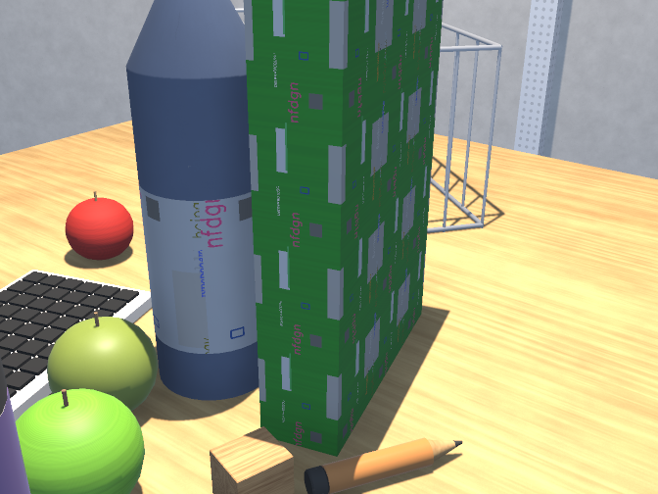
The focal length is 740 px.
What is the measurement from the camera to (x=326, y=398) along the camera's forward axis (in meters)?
0.465

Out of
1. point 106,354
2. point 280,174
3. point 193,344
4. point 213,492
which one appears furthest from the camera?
point 193,344

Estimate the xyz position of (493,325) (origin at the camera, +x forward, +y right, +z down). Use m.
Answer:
(0.632, 0.141, 0.068)

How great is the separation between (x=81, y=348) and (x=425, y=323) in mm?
286

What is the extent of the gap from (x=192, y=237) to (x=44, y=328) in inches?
7.64

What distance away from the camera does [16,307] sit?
2.044 ft

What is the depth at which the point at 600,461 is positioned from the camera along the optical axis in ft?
1.571

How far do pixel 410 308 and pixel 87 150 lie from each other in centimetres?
64.1

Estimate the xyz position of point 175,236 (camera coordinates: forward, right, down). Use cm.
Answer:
(48.4, -10.0, -0.7)

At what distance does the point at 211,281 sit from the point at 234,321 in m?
0.037

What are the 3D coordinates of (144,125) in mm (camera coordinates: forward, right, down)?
(462, -115, -75)

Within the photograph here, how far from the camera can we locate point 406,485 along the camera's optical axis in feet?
1.505

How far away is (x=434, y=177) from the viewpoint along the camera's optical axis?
3.184ft

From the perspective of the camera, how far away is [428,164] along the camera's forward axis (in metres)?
0.579

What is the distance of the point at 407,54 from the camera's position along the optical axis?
47.6 cm

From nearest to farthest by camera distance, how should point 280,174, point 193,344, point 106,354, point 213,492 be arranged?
1. point 280,174
2. point 213,492
3. point 106,354
4. point 193,344

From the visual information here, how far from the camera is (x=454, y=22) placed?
9.085 feet

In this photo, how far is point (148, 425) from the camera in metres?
0.511

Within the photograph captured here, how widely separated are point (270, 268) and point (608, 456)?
0.841 feet

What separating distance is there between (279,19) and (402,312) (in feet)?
0.913

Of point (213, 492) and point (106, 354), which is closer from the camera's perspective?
point (213, 492)

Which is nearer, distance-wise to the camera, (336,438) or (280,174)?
(280,174)
